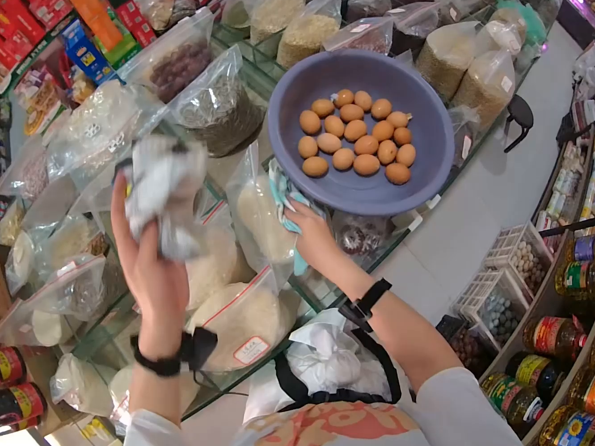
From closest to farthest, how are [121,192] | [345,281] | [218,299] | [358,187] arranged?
[121,192] → [345,281] → [218,299] → [358,187]

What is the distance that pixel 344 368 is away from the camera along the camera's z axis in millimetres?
380

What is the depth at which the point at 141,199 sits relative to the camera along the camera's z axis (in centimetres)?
23.3

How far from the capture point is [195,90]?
59.4 centimetres

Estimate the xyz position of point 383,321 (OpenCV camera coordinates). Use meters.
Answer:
(0.127, 0.145, 0.372)

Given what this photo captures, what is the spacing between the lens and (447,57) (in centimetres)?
56.3

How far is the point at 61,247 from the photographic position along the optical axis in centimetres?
55.6

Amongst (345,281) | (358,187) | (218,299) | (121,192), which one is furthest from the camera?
(358,187)

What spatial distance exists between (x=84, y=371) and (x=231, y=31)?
3.794 ft

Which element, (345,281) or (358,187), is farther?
(358,187)

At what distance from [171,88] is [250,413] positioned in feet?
2.524

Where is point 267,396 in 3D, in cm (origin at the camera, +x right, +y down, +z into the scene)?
(-5.2, 31.1, 42.2)

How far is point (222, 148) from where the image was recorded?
2.277ft

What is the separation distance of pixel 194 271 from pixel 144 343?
246 millimetres

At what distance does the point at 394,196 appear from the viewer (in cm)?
53.8

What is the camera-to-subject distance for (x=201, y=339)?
0.312 m

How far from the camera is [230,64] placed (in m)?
0.580

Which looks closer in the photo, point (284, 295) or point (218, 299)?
point (218, 299)

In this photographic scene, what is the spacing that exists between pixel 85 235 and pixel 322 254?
661mm

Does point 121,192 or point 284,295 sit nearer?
point 121,192

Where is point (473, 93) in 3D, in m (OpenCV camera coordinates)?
(0.491, -0.354, 0.585)

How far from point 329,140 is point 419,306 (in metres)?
1.196

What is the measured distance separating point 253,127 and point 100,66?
1.302 metres
